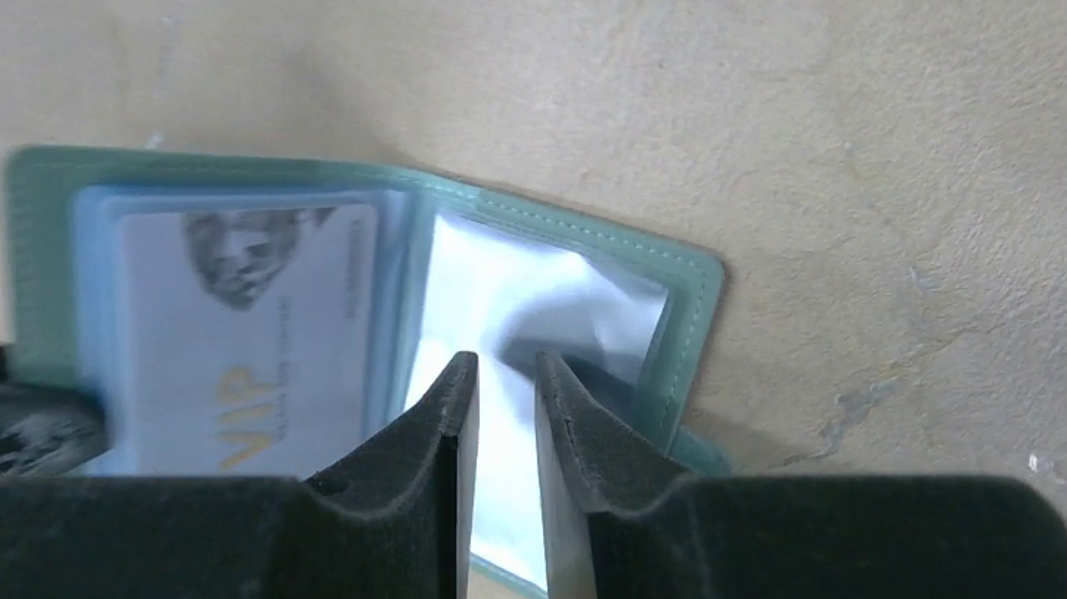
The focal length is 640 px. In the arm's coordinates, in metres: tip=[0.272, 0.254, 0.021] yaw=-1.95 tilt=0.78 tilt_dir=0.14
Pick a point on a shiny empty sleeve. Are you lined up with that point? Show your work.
Shiny empty sleeve: at (545, 304)
Going straight down, the gripper lands at: (522, 352)
Error right in the image ≈ 0.006 m
Error up in the image ≈ 0.013 m
Image right, in the arm's axes = (cos(yaw), sin(yaw)) = (cos(-1.95), sin(-1.95)) = (-0.370, -0.929)
Image up, in the arm's axes = (-sin(yaw), cos(yaw)) = (0.929, -0.370)
Move = error right × image right + error up × image up = 0.006 × (-0.370, -0.929) + 0.013 × (0.929, -0.370) = (0.010, -0.010) m
New position = tip + move = (0.272, 0.254) + (0.010, -0.010) = (0.282, 0.244) m
Distance to move = √(0.010² + (-0.010)²) = 0.014 m
Lined up (within 0.02 m)? 0.014 < 0.02, so yes
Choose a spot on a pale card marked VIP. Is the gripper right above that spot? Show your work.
Pale card marked VIP: at (244, 320)
Going straight down, the gripper lands at: (522, 352)
Error right in the image ≈ -0.046 m
Error up in the image ≈ 0.013 m
Image right, in the arm's axes = (cos(yaw), sin(yaw)) = (cos(-1.95), sin(-1.95)) = (-0.370, -0.929)
Image up, in the arm's axes = (-sin(yaw), cos(yaw)) = (0.929, -0.370)
Move = error right × image right + error up × image up = -0.046 × (-0.370, -0.929) + 0.013 × (0.929, -0.370) = (0.029, 0.038) m
New position = tip + move = (0.272, 0.254) + (0.029, 0.038) = (0.301, 0.292) m
Distance to move = √(0.029² + 0.038²) = 0.048 m
Lined up (within 0.02 m)? 0.048 ≥ 0.02, so no
